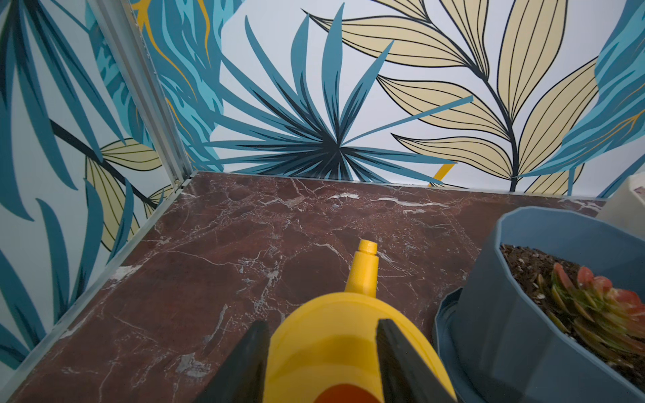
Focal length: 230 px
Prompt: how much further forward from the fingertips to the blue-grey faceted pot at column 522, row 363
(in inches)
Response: 0.7

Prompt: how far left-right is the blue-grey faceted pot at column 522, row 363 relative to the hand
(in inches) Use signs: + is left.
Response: -4.8

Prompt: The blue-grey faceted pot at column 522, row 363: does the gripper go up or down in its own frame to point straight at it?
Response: down

